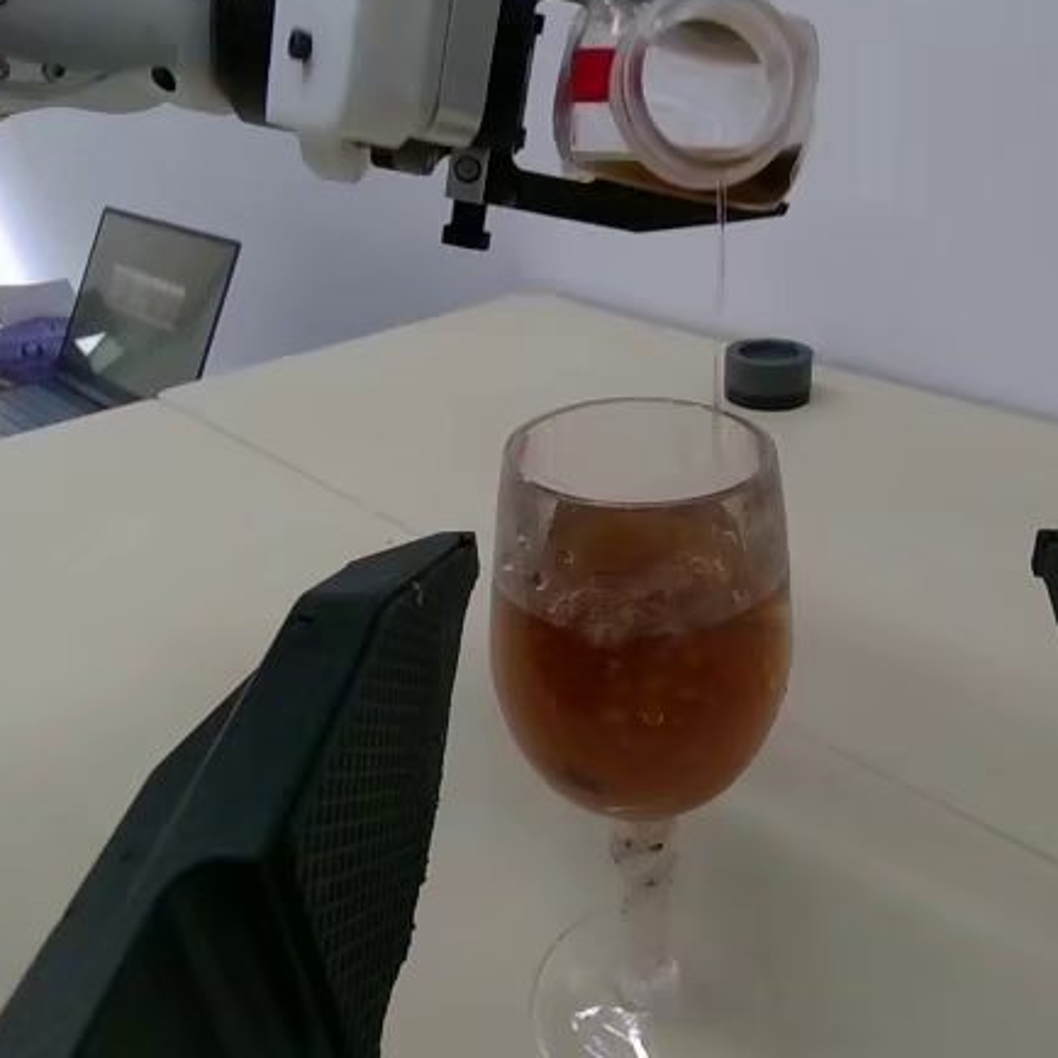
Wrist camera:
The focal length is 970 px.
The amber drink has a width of 7.0 centimeters.
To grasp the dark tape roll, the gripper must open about 6.6 centimeters.
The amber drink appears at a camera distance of 20.5 centimeters.
